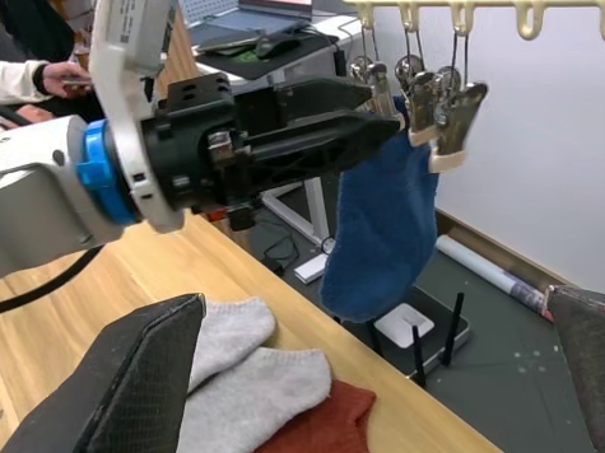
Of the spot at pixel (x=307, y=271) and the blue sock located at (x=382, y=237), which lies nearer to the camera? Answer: blue sock located at (x=382, y=237)
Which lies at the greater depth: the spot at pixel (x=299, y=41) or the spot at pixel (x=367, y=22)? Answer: spot at pixel (x=299, y=41)
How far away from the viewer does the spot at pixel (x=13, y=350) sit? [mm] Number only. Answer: 470
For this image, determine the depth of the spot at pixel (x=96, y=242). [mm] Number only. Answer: 250
